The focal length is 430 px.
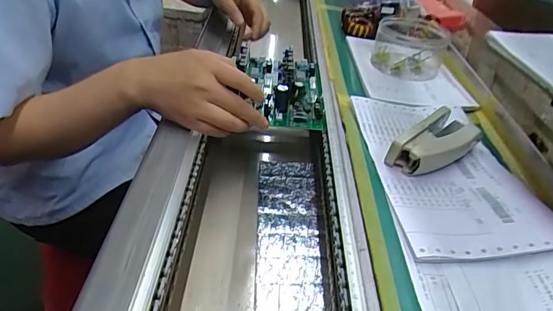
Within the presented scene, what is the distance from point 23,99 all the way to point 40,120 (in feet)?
0.09

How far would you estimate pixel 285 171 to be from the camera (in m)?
0.57

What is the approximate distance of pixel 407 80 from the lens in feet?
1.90

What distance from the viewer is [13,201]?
627mm

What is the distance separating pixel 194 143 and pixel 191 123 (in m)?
0.02

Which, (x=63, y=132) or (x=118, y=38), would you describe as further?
(x=118, y=38)

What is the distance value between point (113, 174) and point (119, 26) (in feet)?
0.69

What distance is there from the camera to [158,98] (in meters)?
0.42

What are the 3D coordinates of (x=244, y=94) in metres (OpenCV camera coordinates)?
(-0.033, -0.063, 0.442)

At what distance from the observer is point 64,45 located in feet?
1.72

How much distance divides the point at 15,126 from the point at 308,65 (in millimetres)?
367

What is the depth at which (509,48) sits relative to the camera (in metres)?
0.38

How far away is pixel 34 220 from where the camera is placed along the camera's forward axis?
626 millimetres

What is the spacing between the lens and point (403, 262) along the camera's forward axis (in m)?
0.32

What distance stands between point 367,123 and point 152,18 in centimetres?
40.0

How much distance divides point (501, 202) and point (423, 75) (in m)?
0.26

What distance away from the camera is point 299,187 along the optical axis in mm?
544

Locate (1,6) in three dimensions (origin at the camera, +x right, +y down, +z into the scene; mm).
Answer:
(-264, -144, 411)

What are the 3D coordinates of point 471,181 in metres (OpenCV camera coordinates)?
(0.186, 0.025, 0.408)

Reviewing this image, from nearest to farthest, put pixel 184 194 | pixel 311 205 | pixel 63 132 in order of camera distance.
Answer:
pixel 184 194, pixel 63 132, pixel 311 205

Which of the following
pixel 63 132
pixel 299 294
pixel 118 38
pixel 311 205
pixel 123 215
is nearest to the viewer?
pixel 123 215

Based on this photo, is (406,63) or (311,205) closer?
(311,205)

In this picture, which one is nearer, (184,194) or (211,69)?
(184,194)
